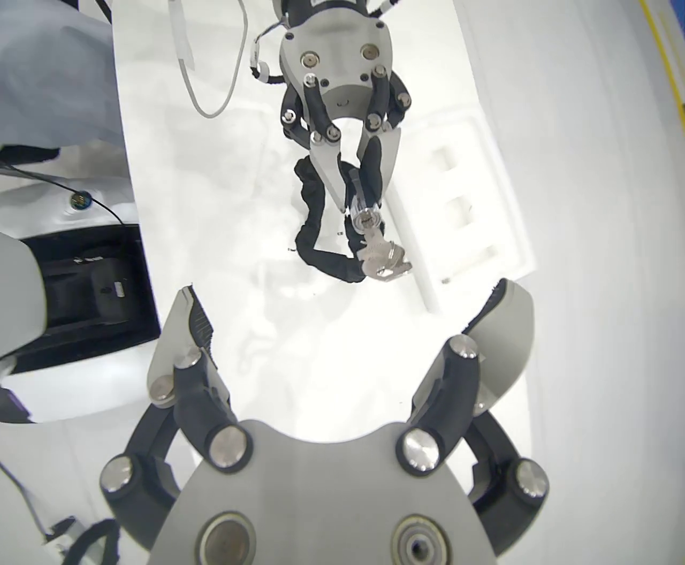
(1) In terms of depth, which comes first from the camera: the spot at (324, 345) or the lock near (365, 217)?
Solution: The lock near (365, 217).
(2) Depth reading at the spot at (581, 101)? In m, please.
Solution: ~1.263 m.
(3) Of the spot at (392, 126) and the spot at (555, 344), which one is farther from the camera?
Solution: The spot at (555, 344).
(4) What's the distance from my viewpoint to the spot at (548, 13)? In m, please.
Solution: ~1.240 m.
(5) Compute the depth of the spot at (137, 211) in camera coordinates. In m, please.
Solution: ~0.362 m.
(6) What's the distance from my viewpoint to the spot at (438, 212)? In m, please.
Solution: ~0.419 m.
